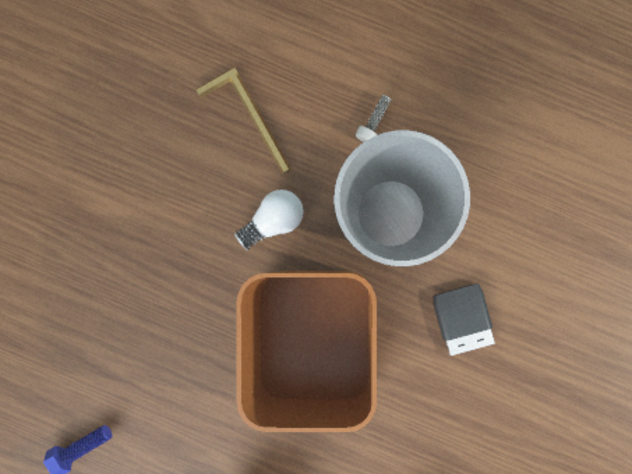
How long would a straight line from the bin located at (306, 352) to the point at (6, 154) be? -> It comes to 266 millimeters.
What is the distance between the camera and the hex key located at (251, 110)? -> 459 millimeters, roughly.
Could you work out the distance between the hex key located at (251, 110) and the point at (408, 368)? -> Roughly 221 millimeters in a straight line.
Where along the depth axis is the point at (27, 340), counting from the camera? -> 469 millimeters.
